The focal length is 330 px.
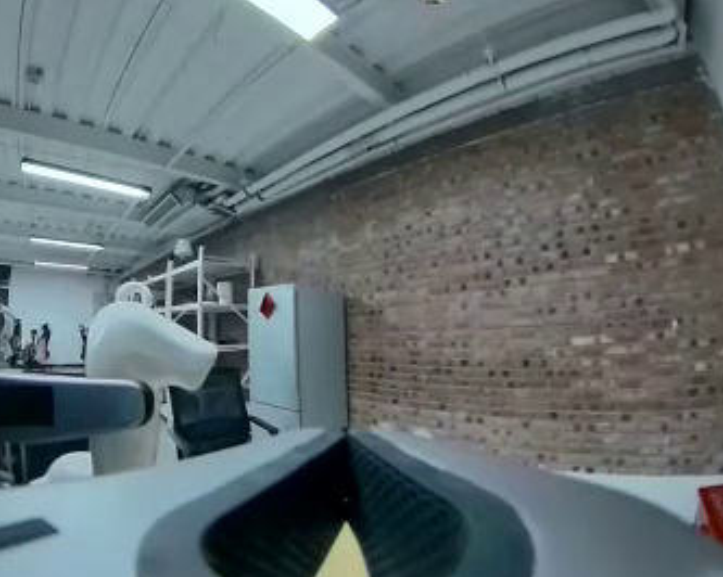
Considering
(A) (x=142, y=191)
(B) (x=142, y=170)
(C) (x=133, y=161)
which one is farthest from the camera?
(B) (x=142, y=170)

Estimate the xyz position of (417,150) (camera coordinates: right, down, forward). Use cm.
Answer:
(40.0, -95.9, 214.5)

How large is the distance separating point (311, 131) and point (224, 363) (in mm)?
2739

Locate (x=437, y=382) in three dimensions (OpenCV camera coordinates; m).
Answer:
(0.475, 0.595, 2.005)

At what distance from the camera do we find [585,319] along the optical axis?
4.938ft

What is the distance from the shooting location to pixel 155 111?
1.976 m

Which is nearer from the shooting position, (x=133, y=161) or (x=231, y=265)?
(x=133, y=161)

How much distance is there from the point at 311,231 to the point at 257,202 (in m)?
0.689

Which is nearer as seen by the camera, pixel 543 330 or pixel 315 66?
pixel 543 330

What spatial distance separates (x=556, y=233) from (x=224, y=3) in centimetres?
210.3

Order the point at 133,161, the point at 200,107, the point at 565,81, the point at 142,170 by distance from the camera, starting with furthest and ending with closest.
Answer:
the point at 142,170
the point at 133,161
the point at 200,107
the point at 565,81

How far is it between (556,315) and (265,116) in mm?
2397

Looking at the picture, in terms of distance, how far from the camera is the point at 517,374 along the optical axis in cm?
171.1

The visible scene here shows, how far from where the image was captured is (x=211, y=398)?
181.9cm

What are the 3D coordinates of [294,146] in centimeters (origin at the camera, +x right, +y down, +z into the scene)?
(-60.5, -127.6, 273.3)

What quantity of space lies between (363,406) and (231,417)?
942 mm

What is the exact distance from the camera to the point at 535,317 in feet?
5.464

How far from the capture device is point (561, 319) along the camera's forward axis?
1580 millimetres

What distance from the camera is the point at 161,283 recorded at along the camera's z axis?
13.625 feet

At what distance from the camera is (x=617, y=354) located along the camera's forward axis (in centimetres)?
139.6

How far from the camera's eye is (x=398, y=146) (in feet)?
7.114

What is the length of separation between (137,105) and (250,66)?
3.134ft
